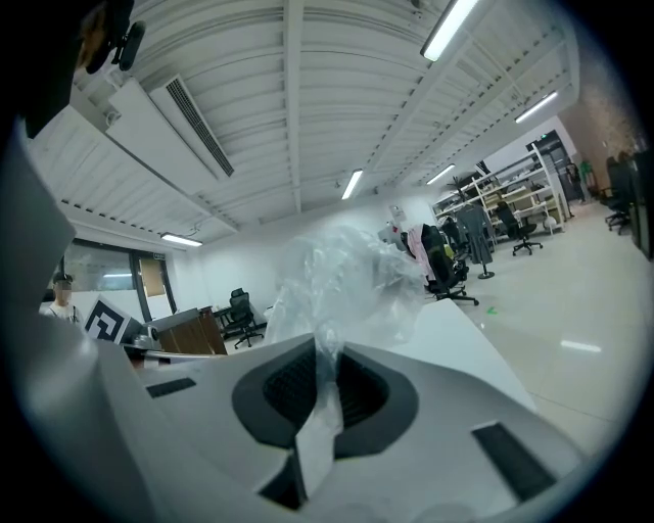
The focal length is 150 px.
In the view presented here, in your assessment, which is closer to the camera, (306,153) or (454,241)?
(306,153)

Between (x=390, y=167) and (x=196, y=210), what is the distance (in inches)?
175.33

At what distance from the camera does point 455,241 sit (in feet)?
9.945

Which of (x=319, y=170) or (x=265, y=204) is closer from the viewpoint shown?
(x=319, y=170)

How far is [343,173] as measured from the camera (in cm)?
311.1

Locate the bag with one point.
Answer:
(348,274)

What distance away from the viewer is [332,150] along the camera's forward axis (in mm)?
2281

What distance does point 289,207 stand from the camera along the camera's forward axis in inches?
155.63

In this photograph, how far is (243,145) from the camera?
5.129 feet

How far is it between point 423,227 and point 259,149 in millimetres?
2314

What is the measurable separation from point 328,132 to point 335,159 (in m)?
0.734

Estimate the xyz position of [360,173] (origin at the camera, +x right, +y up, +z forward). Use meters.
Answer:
(0.563, 1.569, 2.555)

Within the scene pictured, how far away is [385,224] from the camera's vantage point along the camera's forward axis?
4307mm

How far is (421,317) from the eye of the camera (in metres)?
0.550

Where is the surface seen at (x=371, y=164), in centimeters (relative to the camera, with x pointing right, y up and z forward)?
(89.5, 200.3, 290.1)

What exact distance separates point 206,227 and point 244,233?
1021mm

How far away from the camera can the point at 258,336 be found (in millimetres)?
3083

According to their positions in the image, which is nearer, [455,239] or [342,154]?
[342,154]
